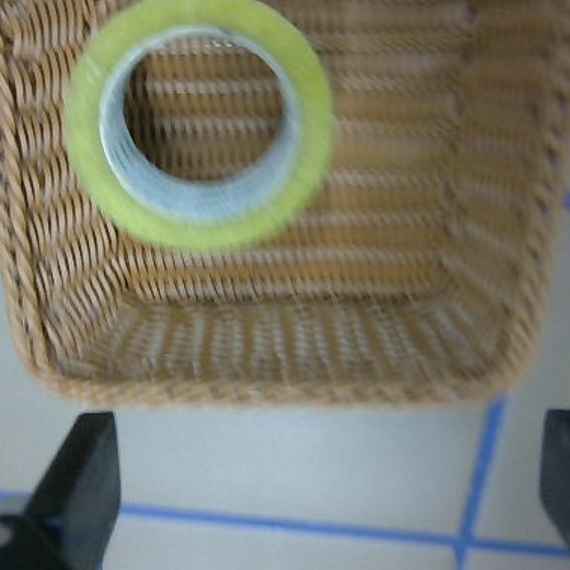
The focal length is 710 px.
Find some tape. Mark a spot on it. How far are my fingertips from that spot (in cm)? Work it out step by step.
Where the fingertips would meet: pixel (328, 425), depth ≈ 15.9 cm
Tape: pixel (232, 211), depth ≈ 30.9 cm
Forward = object depth − fingertip depth = 30.9 − 15.9 = 15.0 cm
Right of the fingertips ≈ -3.1 cm
Down from the fingertips ≈ -5.7 cm
Total distance = √(forward² + right² + down²) = √(15.0² + (-3.1)² + (-5.7)²) = 16.3 cm
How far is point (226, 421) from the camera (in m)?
0.426
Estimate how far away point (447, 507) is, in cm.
44.5
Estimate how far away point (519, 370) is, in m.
0.331
